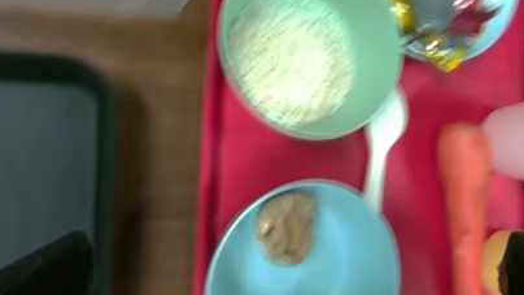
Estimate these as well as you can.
Question: If someone accidentally deleted half the image and the orange carrot vanished, which half went, left or right?
Answer: right

Question: Is it false that the orange carrot sits right of the photo's centre?
Answer: no

